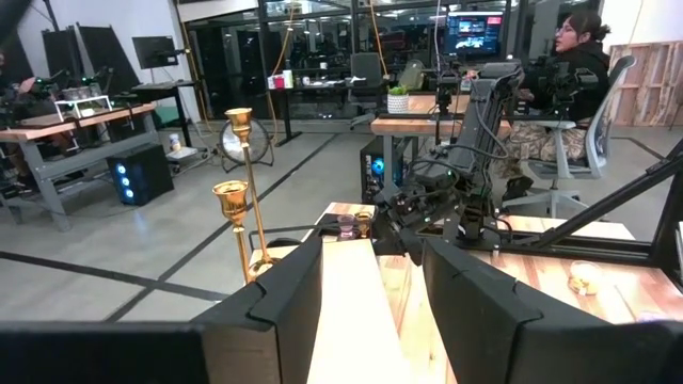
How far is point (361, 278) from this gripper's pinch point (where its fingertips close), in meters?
0.400

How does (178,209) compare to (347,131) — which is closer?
(178,209)

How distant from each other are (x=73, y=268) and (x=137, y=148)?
1310mm

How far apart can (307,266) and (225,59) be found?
17.202 feet

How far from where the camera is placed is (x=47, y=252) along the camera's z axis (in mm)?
2450

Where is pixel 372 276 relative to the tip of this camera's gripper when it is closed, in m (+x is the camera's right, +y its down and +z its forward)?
(0.032, 0.099, 0.389)

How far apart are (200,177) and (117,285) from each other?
1910 mm

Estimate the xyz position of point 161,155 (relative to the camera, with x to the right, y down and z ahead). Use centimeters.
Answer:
(-177.2, -38.9, 333.9)

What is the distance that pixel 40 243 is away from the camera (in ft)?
8.440

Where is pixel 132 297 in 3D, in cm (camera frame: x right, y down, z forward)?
(-119.5, 57.7, 193.9)

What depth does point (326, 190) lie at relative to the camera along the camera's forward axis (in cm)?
320.8

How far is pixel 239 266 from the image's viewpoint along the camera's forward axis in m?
2.170

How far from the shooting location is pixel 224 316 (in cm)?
6.0

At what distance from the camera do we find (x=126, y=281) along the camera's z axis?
208.6 centimetres

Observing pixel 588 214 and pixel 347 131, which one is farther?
pixel 347 131

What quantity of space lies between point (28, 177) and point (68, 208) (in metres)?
0.436

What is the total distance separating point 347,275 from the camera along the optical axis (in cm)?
50.6

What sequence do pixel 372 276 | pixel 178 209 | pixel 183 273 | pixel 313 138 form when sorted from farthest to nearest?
pixel 313 138
pixel 178 209
pixel 183 273
pixel 372 276

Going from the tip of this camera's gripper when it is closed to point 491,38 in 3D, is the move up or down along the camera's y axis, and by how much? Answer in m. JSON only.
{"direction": "up", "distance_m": 1.476}

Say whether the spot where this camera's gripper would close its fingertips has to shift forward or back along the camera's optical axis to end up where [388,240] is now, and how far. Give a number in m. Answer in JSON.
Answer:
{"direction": "forward", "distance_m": 0.501}

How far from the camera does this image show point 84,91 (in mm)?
2813

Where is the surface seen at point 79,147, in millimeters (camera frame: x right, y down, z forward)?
(-2279, -410, 2945)

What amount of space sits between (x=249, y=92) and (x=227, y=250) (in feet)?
10.303

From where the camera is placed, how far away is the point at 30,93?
2765mm

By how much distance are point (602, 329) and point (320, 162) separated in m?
3.975

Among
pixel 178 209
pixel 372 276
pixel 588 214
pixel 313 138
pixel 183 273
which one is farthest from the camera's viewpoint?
pixel 313 138

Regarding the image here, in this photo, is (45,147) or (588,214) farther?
(45,147)
